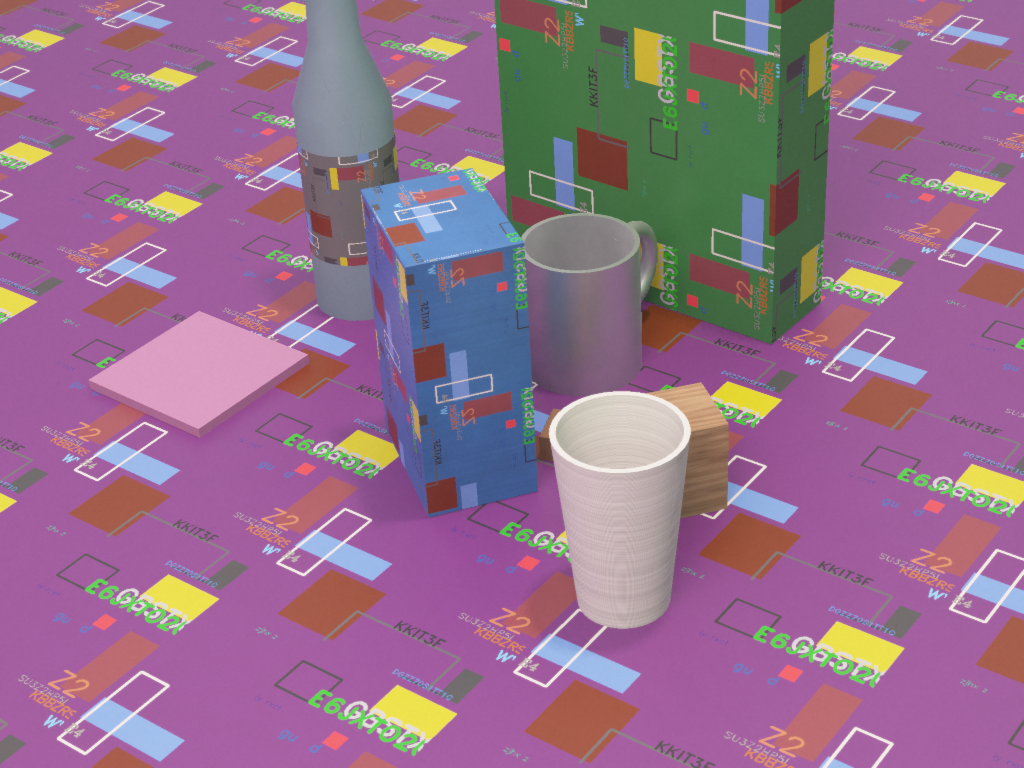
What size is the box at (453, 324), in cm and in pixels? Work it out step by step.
Physical span ≈ 17.9 cm
Edge pixels: (437, 174), (473, 506)
Span in the image = √((473 − 437)² + (506 − 174)²) = 334 px
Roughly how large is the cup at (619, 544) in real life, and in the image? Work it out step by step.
Physical span ≈ 11.7 cm
Edge pixels: (619, 391), (619, 627)
Span in the image = 627 − 391 = 236 px
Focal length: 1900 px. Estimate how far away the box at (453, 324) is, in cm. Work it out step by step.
Distance = focal length × physical span ÷ span in the image = 1900 × 17.9 ÷ 334 = 101.8 cm
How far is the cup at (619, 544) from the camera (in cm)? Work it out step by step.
Distance = focal length × physical span ÷ span in the image = 1900 × 11.7 ÷ 236 = 94.2 cm
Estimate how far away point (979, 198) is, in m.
1.29
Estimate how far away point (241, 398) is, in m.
1.12
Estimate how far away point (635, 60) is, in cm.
110.9
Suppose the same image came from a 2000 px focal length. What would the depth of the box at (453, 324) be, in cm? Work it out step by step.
Distance = focal length × physical span ÷ span in the image = 2000 × 17.9 ÷ 334 = 107.2 cm
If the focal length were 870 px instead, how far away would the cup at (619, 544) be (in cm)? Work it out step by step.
Distance = focal length × physical span ÷ span in the image = 870 × 11.7 ÷ 236 = 43.1 cm
